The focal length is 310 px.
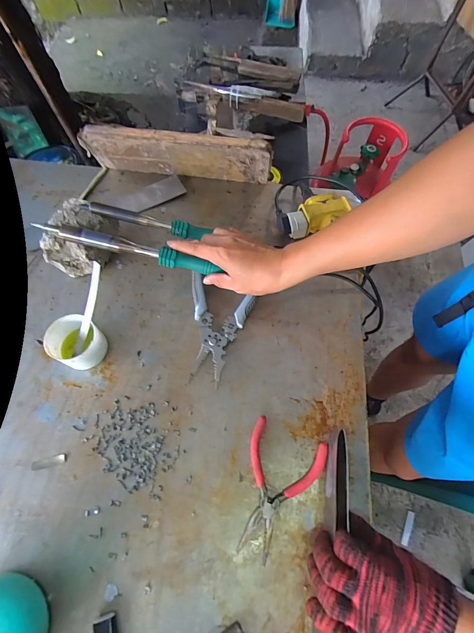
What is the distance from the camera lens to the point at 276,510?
0.370m

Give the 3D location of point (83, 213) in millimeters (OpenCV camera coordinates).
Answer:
(-235, -158, 474)

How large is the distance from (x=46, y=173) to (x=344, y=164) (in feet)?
3.262

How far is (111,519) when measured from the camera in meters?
0.373

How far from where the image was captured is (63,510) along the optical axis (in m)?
0.376

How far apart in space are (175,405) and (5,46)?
4.468 ft

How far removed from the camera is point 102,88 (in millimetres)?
2279

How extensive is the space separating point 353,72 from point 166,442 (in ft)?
8.673

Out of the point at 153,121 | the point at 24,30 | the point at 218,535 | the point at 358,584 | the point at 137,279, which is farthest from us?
the point at 153,121

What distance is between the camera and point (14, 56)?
3.463 feet

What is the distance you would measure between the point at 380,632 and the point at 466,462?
327 mm

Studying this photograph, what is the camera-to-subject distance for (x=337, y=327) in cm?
48.3

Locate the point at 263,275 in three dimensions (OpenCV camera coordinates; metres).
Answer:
(0.035, -0.054, 0.407)

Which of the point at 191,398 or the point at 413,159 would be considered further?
the point at 413,159

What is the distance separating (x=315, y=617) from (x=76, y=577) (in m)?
0.264

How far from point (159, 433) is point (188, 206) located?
39.4 centimetres

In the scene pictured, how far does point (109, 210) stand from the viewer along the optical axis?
0.475 metres

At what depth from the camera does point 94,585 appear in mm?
348

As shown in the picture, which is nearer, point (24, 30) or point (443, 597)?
point (443, 597)

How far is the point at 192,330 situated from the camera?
1.533ft

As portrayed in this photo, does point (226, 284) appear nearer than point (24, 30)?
Yes

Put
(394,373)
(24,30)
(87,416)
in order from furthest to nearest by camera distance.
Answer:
1. (24,30)
2. (394,373)
3. (87,416)

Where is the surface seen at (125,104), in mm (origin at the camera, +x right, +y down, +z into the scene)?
(-599, -1141, 1672)
